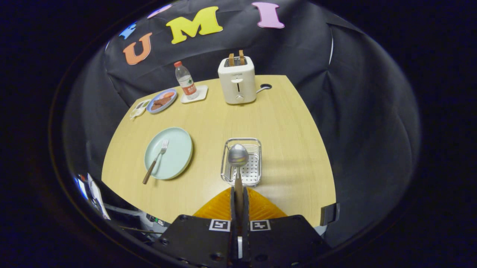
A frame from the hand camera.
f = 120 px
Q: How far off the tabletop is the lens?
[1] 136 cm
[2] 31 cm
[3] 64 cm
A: [2]
